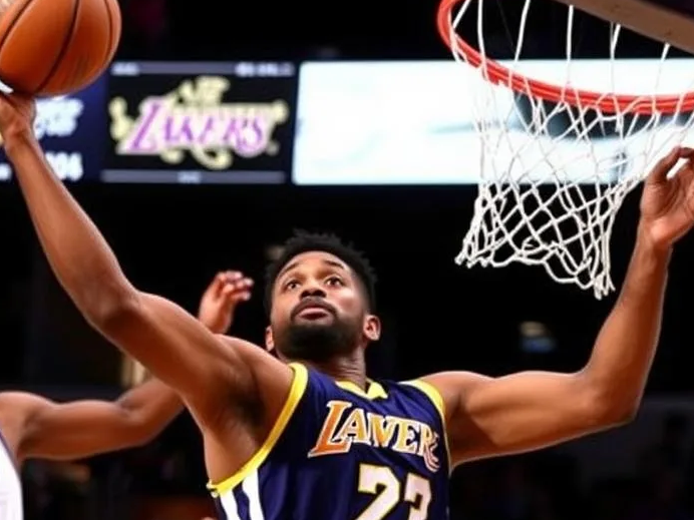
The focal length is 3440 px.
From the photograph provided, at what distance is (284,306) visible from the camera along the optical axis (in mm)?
6273

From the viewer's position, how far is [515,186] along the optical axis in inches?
293

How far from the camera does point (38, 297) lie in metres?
19.0

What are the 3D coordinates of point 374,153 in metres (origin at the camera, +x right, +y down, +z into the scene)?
(0.12, -0.48, 15.40)

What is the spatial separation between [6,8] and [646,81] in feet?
7.87

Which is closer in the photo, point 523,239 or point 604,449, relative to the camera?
point 523,239

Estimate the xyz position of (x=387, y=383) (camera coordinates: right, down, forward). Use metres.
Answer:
(0.08, 0.23, 6.36)

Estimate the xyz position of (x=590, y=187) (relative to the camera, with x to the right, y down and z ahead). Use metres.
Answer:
(0.61, -0.18, 8.58)

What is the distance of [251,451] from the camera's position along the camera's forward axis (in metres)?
5.85

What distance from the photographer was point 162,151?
51.7 feet

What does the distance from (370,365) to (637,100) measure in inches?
386

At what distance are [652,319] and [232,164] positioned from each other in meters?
9.64

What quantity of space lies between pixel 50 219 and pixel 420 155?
9.89m

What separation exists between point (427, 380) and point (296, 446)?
0.70 m

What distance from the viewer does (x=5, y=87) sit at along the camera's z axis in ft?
18.6

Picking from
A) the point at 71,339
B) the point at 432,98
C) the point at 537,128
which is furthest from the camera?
the point at 71,339

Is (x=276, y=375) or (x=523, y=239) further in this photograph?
(x=523, y=239)

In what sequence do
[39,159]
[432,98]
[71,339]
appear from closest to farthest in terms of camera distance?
1. [39,159]
2. [432,98]
3. [71,339]

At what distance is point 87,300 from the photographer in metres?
5.48

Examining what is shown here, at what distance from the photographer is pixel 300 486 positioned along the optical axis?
229 inches

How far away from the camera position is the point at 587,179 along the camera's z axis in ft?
26.5

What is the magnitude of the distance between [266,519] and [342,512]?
129 millimetres
